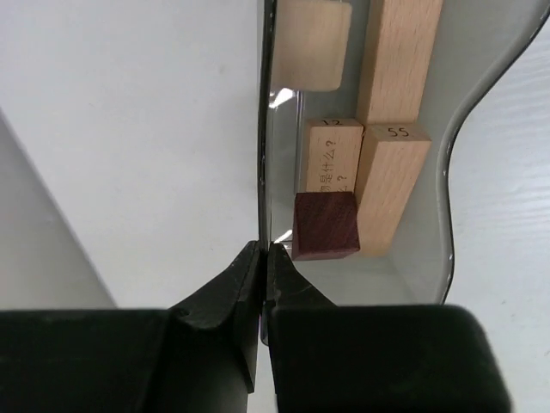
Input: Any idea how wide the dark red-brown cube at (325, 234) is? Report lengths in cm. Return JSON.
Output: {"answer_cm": 2.8}
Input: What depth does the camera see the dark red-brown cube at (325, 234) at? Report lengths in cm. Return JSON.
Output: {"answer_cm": 14.7}
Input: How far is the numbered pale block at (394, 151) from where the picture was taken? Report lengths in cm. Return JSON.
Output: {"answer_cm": 13.3}
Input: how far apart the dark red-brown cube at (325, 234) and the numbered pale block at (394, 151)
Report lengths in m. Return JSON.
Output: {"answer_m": 0.045}
